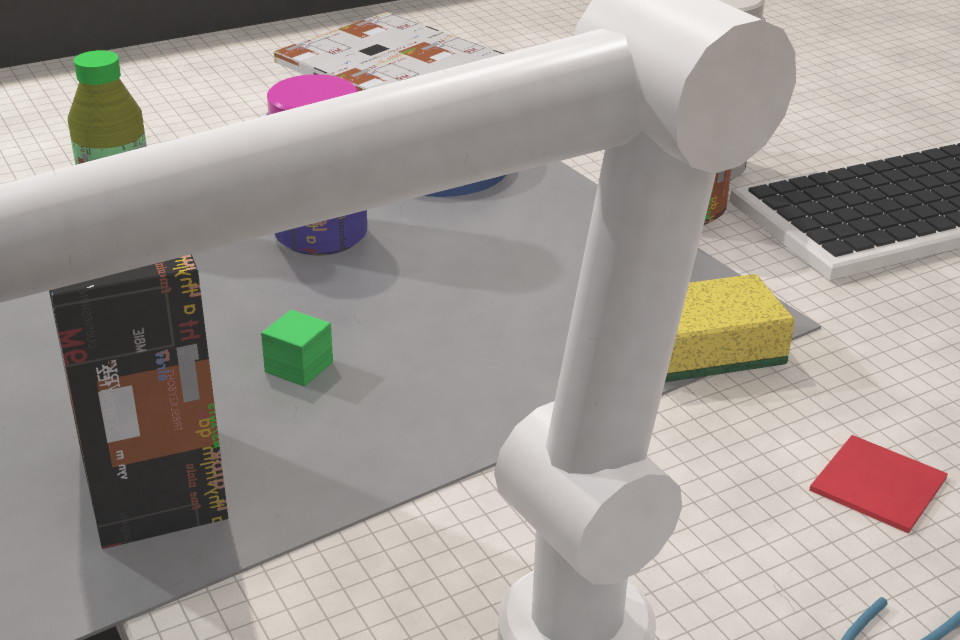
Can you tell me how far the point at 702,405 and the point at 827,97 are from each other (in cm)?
51.4

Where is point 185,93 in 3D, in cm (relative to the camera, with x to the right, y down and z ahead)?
(-27.2, -20.9, 120.1)

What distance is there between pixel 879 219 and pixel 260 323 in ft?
1.535

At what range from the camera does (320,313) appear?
0.889m

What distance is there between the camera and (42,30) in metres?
1.246

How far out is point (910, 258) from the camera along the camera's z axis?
37.80 inches

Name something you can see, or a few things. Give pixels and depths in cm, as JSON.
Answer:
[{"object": "sponge", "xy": [730, 329], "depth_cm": 81.8}, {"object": "tile", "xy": [879, 483], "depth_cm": 74.6}]

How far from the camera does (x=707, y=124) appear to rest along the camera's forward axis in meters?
0.459

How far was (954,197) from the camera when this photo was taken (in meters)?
1.018

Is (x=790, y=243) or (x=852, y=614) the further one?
(x=790, y=243)

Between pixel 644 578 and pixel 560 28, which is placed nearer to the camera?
pixel 644 578

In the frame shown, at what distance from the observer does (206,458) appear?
0.687 metres

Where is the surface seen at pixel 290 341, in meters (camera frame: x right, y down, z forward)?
(-0.117, 0.013, 0.805)

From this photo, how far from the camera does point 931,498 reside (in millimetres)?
738

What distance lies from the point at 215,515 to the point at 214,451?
0.144 feet

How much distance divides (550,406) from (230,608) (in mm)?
210

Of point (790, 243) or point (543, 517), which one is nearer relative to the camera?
point (543, 517)

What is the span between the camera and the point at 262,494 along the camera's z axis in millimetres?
733
